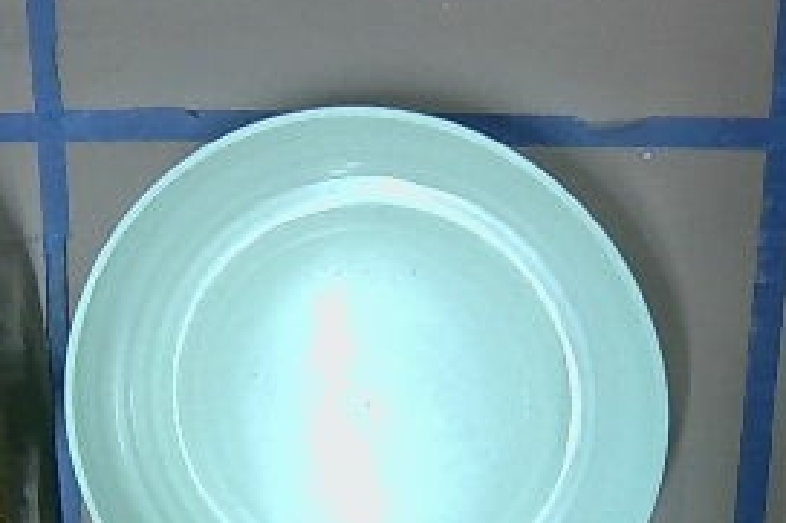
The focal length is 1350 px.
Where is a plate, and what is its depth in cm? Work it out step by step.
Location: (365, 411)
Edges: (65, 404), (666, 404)
Size in pixels = 666 − 65 = 601 px
Physical size ≈ 19.7 cm
Distance from the camera = focal length × physical size ÷ size in pixels = 1350 × 19.7 ÷ 601 = 44.3 cm
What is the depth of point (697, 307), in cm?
43.4
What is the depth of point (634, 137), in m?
0.424
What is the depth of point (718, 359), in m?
0.437
